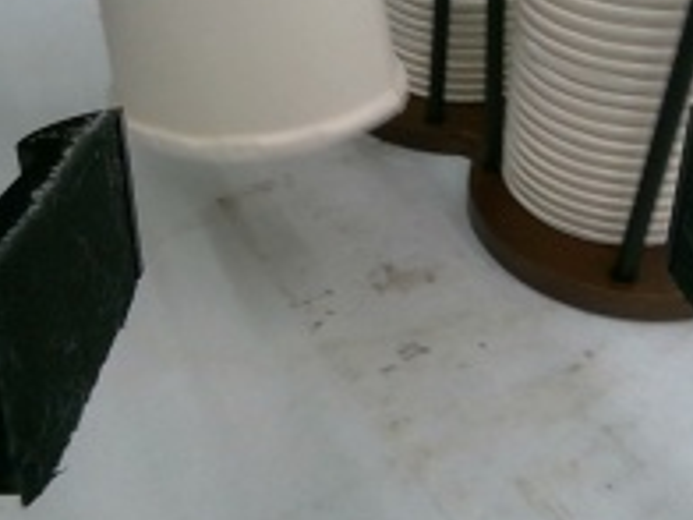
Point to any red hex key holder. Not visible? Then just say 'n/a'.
n/a
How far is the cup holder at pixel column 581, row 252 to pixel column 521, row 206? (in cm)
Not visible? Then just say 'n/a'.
2.7 cm
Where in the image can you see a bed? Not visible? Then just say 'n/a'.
n/a
